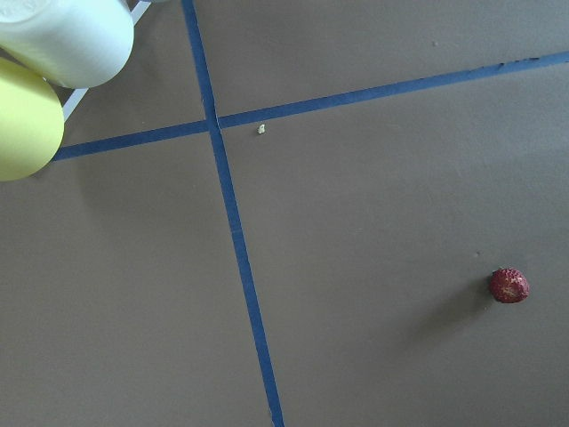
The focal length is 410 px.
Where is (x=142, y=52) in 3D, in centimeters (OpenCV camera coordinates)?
(-11.8, -13.5, 34.2)

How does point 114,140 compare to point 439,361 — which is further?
point 439,361

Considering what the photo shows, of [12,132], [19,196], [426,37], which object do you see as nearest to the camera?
[12,132]

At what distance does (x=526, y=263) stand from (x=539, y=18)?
22.4 centimetres

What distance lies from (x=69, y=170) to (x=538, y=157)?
0.408m

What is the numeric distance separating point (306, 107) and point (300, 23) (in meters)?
0.071

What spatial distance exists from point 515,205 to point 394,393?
0.658 feet

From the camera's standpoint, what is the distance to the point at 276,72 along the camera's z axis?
35.3 centimetres

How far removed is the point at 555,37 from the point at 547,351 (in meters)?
0.288

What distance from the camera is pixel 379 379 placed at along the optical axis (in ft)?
1.197

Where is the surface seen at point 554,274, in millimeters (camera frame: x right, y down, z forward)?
(247, 54, 378)

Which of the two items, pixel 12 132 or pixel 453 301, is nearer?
pixel 12 132

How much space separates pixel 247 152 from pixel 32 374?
255mm

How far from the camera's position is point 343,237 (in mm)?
360

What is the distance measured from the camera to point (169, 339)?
0.348m

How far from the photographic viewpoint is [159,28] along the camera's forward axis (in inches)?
13.50

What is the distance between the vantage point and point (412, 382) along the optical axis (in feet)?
1.205

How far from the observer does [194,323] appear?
350mm

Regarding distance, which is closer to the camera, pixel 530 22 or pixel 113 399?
pixel 113 399

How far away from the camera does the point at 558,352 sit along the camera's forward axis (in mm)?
379

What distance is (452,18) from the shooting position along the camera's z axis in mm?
366

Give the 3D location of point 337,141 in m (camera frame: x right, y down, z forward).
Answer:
(0.045, -0.064, 0.359)

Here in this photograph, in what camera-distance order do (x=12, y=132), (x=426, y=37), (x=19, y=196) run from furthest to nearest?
(x=426, y=37) → (x=19, y=196) → (x=12, y=132)
